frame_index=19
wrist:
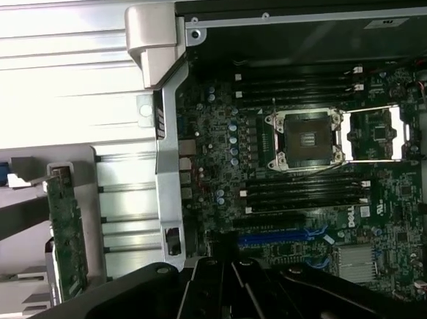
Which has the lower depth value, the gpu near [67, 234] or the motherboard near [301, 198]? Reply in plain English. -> The gpu, it seems.
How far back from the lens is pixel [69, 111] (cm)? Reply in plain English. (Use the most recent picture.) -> Depth: 36.1 centimeters.
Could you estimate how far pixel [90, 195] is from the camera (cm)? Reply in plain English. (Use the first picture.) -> Looks like 36.3 centimeters.
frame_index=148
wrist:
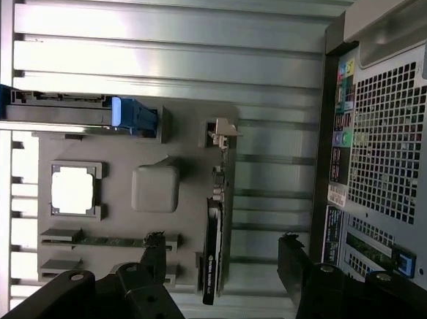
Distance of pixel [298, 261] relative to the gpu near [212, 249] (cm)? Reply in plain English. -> Approximately 14.3 centimeters.
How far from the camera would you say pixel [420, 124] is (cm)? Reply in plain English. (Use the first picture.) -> 36.6 centimeters or so.
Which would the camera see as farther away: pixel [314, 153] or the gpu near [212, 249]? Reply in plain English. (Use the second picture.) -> pixel [314, 153]
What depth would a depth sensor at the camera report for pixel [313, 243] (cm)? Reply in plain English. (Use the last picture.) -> Maybe 32.3 centimeters.
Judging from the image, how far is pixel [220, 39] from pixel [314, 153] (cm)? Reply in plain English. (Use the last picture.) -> Estimated: 16.6 centimeters.
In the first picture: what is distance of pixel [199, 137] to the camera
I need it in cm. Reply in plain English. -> It's 35.2 centimeters away.
